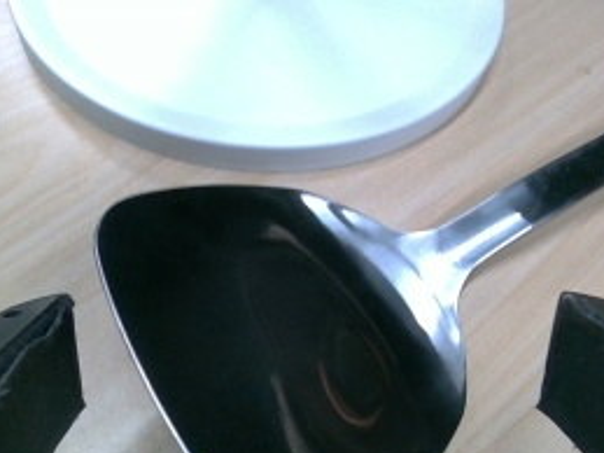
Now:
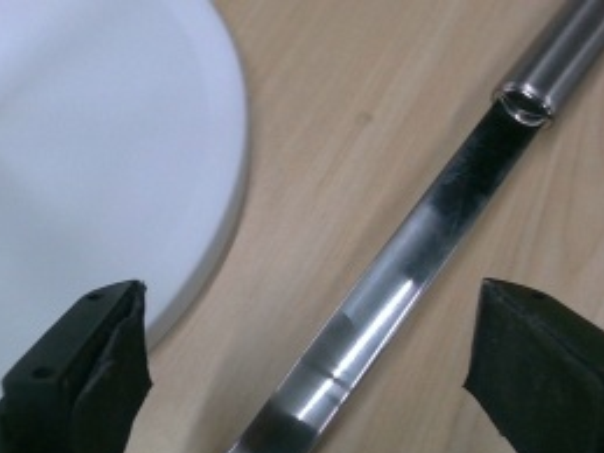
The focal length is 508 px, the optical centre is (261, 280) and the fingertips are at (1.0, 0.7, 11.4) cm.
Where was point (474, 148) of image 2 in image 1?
out of view
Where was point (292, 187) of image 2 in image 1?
[515, 94]
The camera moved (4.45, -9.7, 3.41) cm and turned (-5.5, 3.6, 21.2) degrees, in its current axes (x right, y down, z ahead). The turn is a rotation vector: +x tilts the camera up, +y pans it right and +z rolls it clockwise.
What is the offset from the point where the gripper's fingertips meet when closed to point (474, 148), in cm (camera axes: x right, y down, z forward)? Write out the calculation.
Match in image 1: out of view, so can't triangulate
Depth: about 16.0 cm
Right of the camera = (x - centre x) * depth / focal length = (474 - 261) * 16.0 / 508 = 6.7 cm
Down from the camera = (y - centre y) * depth / focal length = (148 - 280) * 16.0 / 508 = -4.2 cm
From the fingertips = (right, down, depth) - fingertips = (6.7, -4.2, 16.0) - (1.0, 0.7, 11.4) = (5.7, -4.9, 4.6) cm
Is that point where the fingertips would close? no
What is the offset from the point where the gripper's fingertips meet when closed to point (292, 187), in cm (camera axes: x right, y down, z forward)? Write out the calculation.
Match in image 1: (515, 94)
Lens distortion: small
Corrected for the turn = (515, 94) rotated by (5.5, -3.6, -21.2) degrees = (394, -34)
Disparity in y = -34 - 187 = -221 px
Pixels from centre = -34 - 280 = -314 px
Depth = (focal length * move down - pixels from centre * move ahead) / disparity = (508 * (-9.7) - (-314) * 3.41) / (-221) = (-4927.6 - (-1070.74)) / (-221) = -3856.86 / (-221) = 17.5 cm
Right of the camera = (x - centre x) * depth / focal length = (292 - 261) * 17.5 / 508 = 1.1 cm
Down from the camera = (y - centre y) * depth / focal length = (187 - 280) * 17.5 / 508 = -3.2 cm
From the fingertips = (right, down, depth) - fingertips = (1.1, -3.2, 17.5) - (1.0, 0.7, 11.4) = (0.1, -3.9, 6.1) cm
Is that point where the fingertips would close? no
